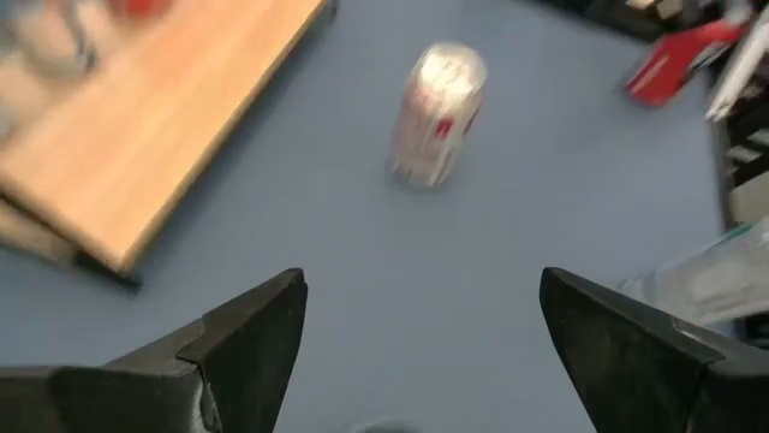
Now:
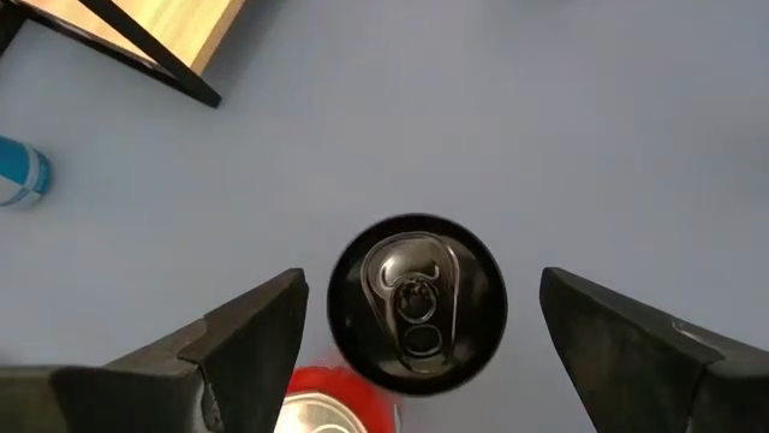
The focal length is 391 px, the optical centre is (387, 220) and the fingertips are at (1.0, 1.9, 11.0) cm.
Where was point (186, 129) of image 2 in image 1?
[103, 317]
